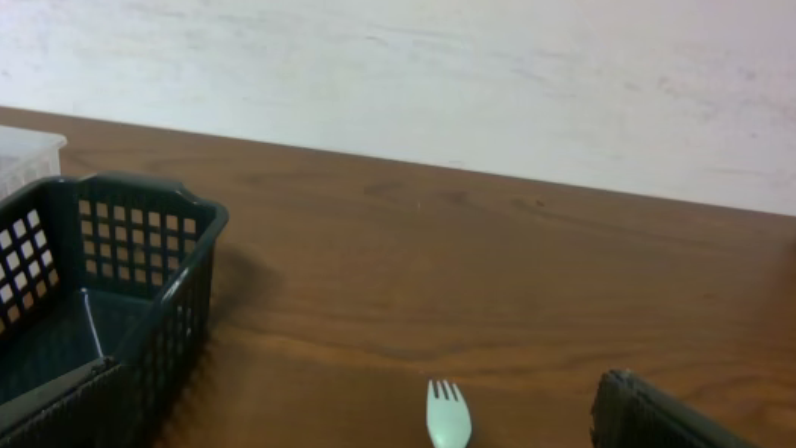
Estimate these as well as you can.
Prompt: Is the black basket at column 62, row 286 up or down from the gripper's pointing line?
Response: Down.

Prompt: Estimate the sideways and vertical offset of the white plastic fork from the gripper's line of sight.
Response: 5.2 centimetres right and 15.2 centimetres down.

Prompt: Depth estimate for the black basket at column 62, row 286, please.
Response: 33.8 centimetres.

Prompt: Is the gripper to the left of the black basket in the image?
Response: Nope.

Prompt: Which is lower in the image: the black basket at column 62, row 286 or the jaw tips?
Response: The jaw tips.

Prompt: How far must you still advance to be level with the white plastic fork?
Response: 14.1 centimetres.

